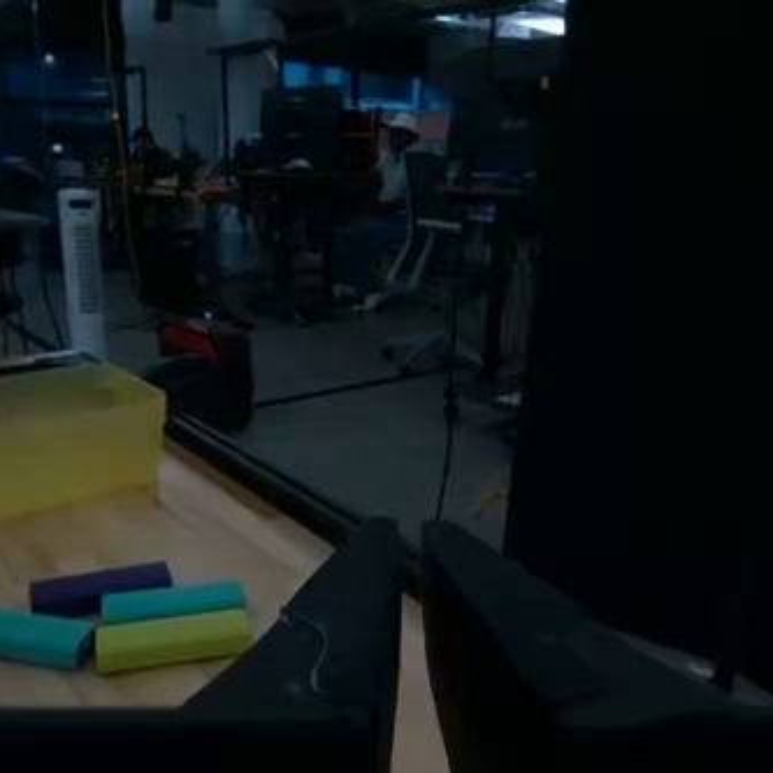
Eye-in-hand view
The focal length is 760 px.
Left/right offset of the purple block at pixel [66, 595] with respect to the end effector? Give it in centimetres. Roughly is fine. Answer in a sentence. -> The horizontal offset in the image from the tool tip to the purple block at pixel [66, 595] is 16 cm left.
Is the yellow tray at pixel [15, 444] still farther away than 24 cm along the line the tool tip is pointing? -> yep
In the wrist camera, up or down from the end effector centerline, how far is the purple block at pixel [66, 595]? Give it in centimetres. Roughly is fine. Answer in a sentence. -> In end-effector coordinates, the vertical delta from the gripper's pointing axis to the purple block at pixel [66, 595] is 17 cm down.
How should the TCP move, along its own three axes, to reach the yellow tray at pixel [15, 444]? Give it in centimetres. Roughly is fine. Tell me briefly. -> It's 23 cm left, 13 cm down and 37 cm forward.
